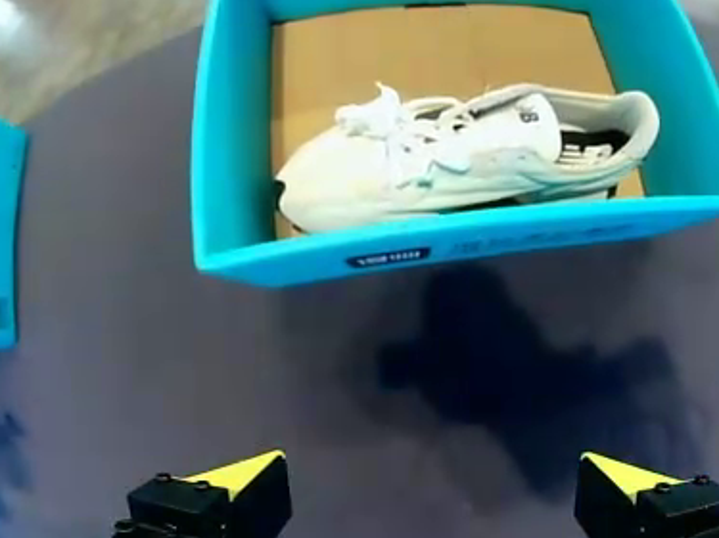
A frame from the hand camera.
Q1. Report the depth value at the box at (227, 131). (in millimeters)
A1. Around 266 mm.

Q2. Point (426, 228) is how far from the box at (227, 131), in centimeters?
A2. Around 16.3 cm.

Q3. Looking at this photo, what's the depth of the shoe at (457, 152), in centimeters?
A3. Around 24.2 cm.

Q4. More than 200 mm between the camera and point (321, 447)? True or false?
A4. True.

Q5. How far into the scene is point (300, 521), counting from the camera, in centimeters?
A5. Around 32.8 cm.

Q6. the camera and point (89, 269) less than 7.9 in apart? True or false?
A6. False.

